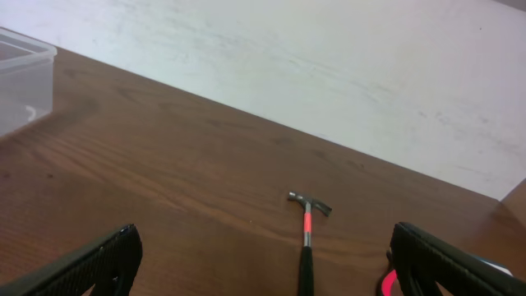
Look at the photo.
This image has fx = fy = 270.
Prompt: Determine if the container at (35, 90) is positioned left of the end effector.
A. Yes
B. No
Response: A

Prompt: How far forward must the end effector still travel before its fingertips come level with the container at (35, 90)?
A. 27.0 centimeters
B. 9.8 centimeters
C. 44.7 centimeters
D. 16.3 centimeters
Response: A

